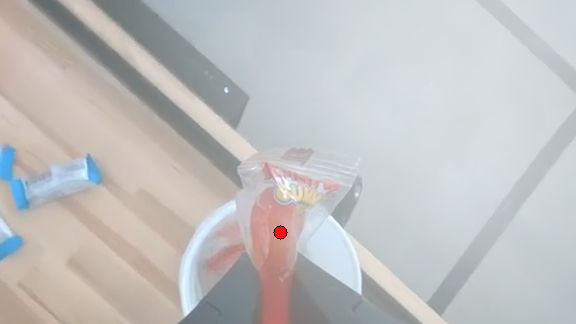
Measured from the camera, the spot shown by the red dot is 9 centimetres away.
